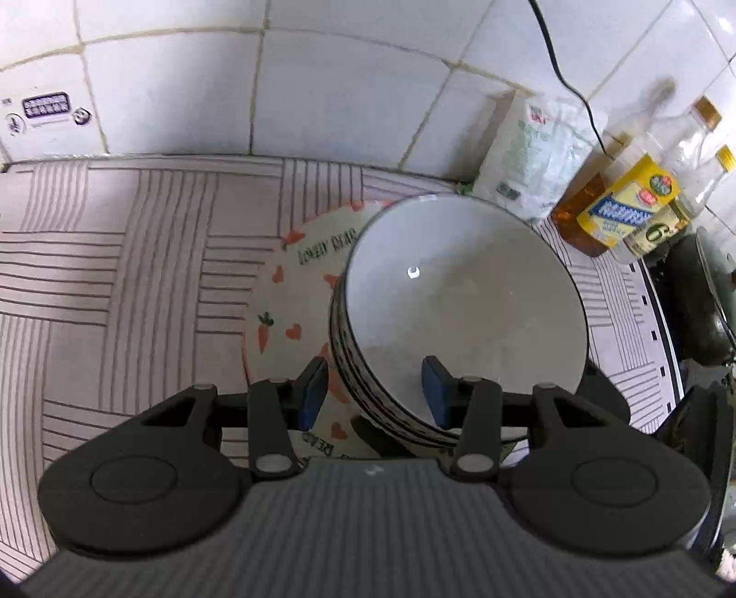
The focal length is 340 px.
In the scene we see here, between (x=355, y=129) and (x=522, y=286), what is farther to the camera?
(x=355, y=129)

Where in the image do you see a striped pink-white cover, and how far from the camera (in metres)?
(115, 257), 0.202 metres

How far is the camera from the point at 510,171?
289 millimetres

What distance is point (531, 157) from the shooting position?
270 millimetres

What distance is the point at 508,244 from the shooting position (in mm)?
180

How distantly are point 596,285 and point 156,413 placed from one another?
44.8cm

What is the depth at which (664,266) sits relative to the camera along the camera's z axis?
0.48 meters

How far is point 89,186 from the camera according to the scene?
0.21m

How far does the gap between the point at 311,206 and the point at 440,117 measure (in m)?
0.14

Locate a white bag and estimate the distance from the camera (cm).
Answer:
(528, 152), 26.7 cm

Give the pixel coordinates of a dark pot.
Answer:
(704,299)

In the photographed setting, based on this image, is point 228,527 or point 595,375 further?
point 595,375

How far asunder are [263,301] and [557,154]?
0.28 metres

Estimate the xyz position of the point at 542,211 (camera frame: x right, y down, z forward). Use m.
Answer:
(0.175, -0.078, 0.325)

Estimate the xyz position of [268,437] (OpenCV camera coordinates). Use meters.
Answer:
(-0.024, 0.034, 0.069)

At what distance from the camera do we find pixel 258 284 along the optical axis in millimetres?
190

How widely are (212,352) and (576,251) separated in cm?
41.2

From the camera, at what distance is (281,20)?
0.18 metres

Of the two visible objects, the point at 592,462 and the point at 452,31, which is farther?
the point at 452,31

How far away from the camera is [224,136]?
264 mm
